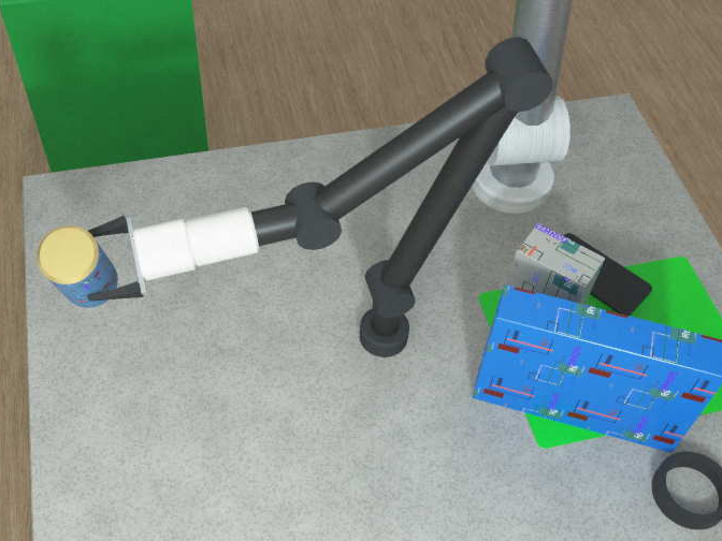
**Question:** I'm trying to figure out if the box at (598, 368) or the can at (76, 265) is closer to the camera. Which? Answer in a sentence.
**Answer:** Pretty sure it's the can.

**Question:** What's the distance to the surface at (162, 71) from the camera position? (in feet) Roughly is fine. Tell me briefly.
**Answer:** Roughly 8 ft.

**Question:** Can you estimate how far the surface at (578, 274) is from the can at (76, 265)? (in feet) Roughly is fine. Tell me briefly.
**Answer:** Roughly 2 ft in a straight line.

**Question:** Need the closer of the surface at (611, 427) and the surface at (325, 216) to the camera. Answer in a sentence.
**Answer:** I'd say the surface at (325, 216).

